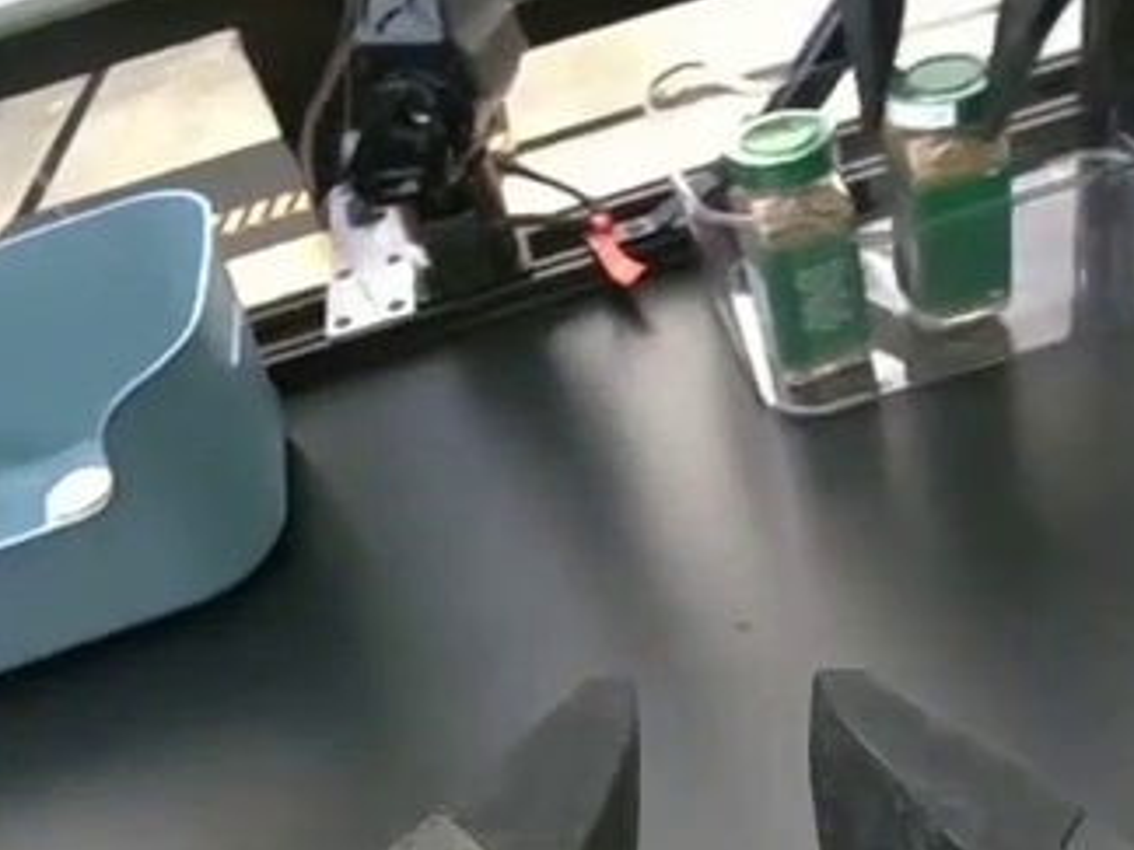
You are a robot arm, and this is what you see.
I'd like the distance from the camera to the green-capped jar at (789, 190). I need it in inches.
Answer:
17.5 in
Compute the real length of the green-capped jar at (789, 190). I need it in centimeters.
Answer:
11.2 cm
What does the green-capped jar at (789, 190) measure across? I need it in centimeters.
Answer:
4.4 cm
